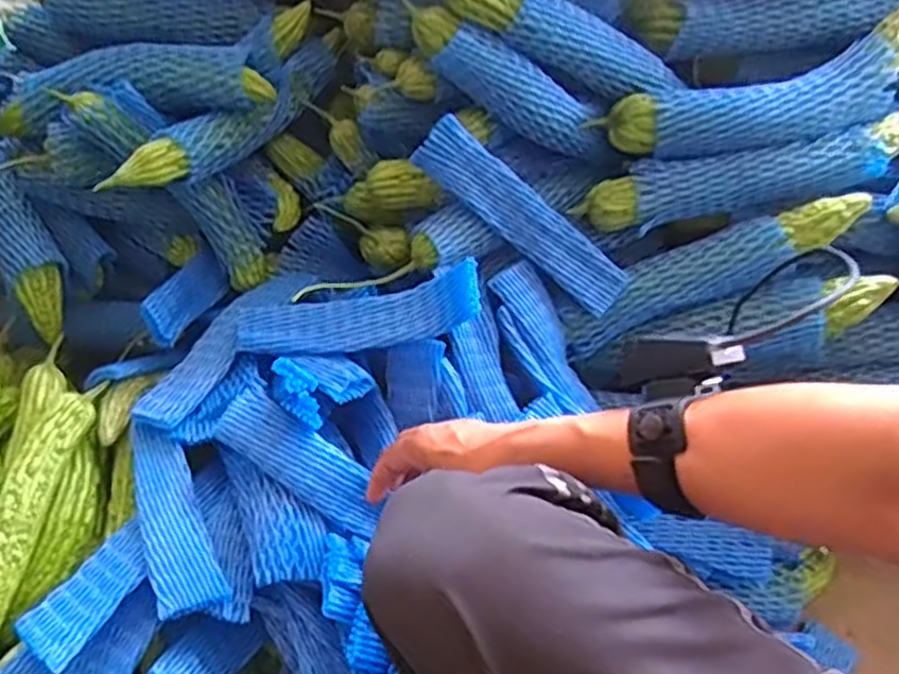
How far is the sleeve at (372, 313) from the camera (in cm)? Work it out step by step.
Endpoints: (236, 348), (480, 291)
True span ≈ 22.4 cm
Span in the image = √((480 - 236)² + (348 - 291)²) = 251 px
Focal length ≈ 770 px
Depth = focal length · true span / span in the image = 770 · 22.4 / 251 = 68.7 cm
